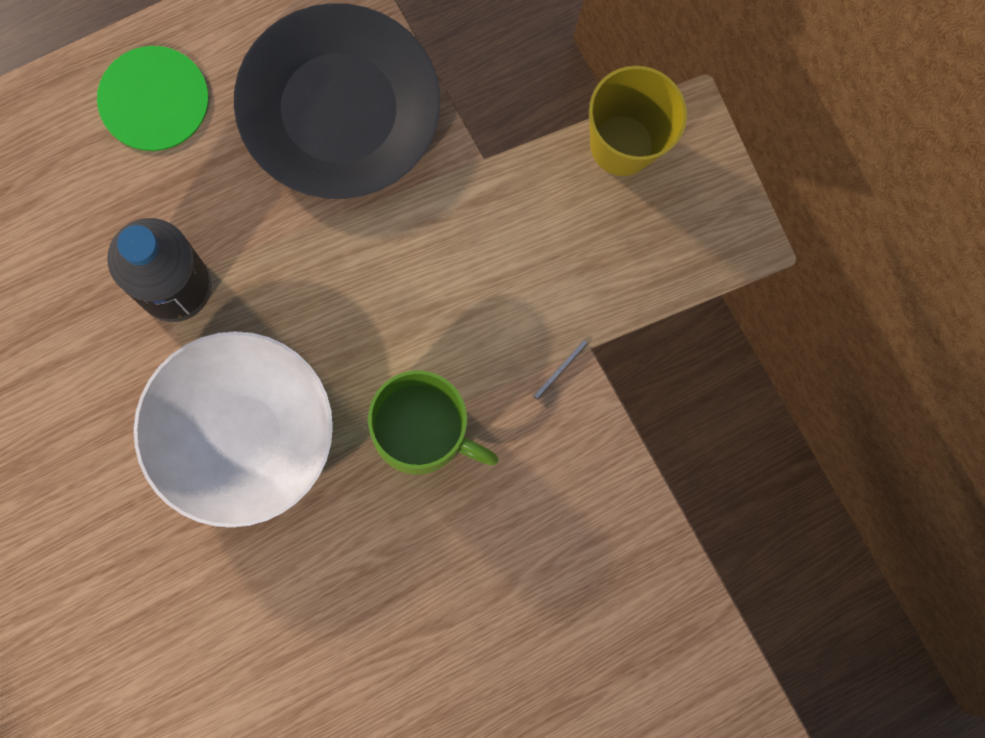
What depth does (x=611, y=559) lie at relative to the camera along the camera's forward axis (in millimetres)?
1103

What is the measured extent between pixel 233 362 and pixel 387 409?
0.14 metres

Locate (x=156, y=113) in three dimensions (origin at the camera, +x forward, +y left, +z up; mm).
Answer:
(1138, 316, 240)

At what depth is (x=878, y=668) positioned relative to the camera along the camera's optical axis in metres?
1.77

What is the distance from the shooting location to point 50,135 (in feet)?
3.72

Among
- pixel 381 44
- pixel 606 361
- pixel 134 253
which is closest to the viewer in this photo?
pixel 134 253

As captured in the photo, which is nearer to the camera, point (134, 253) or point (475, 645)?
point (134, 253)

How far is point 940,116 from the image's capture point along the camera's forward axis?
1.08 meters

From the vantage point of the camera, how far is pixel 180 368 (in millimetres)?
1071

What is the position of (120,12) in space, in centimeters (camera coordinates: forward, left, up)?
(185.5, 57.0, 54.8)

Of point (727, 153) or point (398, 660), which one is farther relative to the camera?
point (727, 153)

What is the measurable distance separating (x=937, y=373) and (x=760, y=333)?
46.0 cm

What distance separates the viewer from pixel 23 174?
1.13m

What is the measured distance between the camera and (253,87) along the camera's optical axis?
1.14 meters

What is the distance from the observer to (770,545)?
5.865 ft

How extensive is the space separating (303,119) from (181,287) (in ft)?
0.74

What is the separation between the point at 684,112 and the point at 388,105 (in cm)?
28.1
